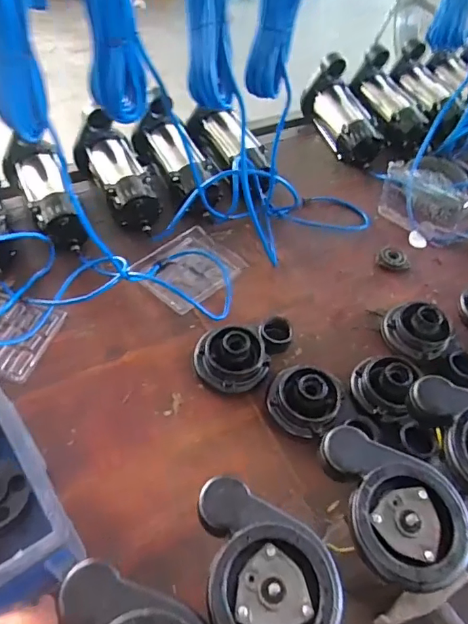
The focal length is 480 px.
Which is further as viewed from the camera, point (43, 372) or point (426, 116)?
point (426, 116)

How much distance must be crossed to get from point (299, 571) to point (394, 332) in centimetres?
46.6

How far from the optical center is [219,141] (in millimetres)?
1098

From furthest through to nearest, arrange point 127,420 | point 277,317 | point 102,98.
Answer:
point 277,317 > point 127,420 > point 102,98

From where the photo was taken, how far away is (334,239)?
39.48 inches

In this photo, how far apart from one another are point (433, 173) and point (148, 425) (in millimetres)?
916

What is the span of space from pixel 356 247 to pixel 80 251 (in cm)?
54.7

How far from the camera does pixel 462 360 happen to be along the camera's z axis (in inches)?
30.48

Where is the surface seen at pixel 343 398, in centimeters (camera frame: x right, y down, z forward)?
(16.3, 12.9, 71.5)

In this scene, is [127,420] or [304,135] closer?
[127,420]

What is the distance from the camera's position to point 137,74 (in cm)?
56.7

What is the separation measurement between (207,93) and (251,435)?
47.6cm

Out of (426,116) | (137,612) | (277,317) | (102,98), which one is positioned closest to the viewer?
(137,612)

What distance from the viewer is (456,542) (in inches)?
18.14

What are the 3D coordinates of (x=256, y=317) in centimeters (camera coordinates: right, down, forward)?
(3.8, 0.9, 83.7)

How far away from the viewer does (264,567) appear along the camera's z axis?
441 millimetres

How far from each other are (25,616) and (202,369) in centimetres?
39.6

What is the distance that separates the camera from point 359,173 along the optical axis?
1.146 meters

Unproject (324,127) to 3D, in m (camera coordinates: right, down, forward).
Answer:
(0.233, -0.475, 1.233)

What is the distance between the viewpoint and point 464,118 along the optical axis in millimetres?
1112

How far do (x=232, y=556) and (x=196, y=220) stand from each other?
705 mm

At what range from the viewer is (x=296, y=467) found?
68.8cm

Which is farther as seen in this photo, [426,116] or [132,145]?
[426,116]
